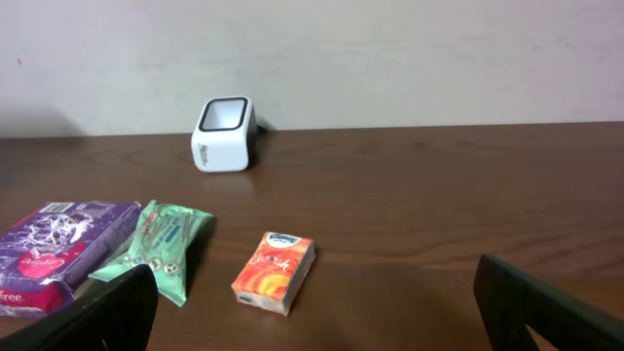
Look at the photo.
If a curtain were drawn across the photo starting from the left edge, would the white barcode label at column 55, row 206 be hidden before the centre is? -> yes
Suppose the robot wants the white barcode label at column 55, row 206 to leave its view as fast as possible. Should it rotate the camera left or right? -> right
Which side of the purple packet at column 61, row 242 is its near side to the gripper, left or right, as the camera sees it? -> right
